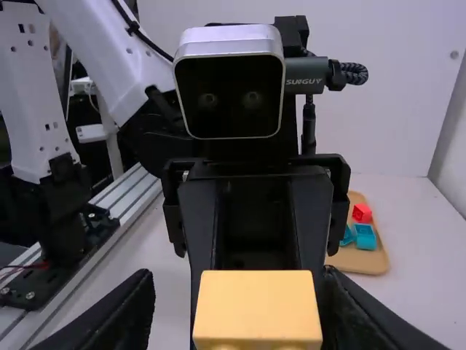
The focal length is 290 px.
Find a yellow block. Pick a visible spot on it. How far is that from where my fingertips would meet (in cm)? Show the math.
Where the fingertips would meet: at (235, 283), depth: about 9.5 cm
Yellow block: at (250, 310), depth: about 7.5 cm
Ahead = object depth - fingertip depth = 7.5 - 9.5 = -2.0 cm
Right of the fingertips: about 0.4 cm
Down from the fingertips: about 0.0 cm
Straight-line distance = sqrt(ahead^2 + right^2 + down^2) = sqrt((-2.0)^2 + 0.4^2 + 0.0^2) = 2.0 cm
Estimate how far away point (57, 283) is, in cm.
39.5
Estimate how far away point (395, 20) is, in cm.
61.2
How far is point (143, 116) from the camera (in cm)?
23.9
